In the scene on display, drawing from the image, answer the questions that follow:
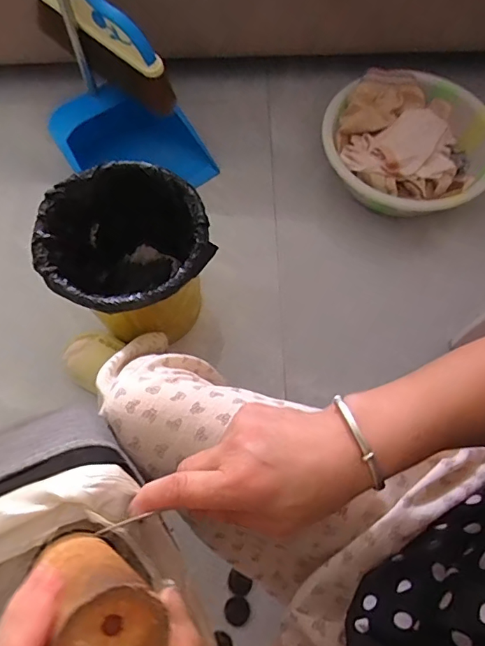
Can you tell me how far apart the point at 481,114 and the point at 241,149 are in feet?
1.841

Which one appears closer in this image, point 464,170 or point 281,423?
point 281,423

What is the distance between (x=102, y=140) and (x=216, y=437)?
81.0cm

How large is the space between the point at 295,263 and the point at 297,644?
72.6cm

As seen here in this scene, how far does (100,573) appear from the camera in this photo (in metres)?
0.214

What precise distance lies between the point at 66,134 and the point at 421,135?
76.1 centimetres

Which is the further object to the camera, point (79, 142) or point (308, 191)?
point (308, 191)

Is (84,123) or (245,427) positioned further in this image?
(84,123)

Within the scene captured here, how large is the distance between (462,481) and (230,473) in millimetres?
266

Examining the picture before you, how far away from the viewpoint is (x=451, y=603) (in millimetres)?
294

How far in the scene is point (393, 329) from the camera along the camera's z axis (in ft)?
3.305

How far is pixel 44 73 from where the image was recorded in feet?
3.471

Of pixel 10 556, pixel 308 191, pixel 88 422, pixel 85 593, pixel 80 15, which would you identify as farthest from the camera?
pixel 308 191

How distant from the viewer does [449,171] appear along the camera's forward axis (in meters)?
0.977

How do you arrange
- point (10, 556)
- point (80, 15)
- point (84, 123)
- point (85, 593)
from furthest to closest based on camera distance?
1. point (84, 123)
2. point (80, 15)
3. point (10, 556)
4. point (85, 593)

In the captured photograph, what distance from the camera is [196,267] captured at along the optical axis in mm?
682

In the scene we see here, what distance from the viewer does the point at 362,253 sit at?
1028 millimetres

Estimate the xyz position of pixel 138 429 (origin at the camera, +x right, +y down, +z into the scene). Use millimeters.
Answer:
(-92, 94, 420)

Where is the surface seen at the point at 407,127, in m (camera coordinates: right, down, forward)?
(0.349, -0.416, 0.985)

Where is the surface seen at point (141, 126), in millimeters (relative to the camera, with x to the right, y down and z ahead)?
(-220, -428, 1005)

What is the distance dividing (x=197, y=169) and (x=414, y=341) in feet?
2.019

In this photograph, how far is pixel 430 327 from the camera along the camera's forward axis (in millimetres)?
1008

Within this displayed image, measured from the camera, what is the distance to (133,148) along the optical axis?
1.021m
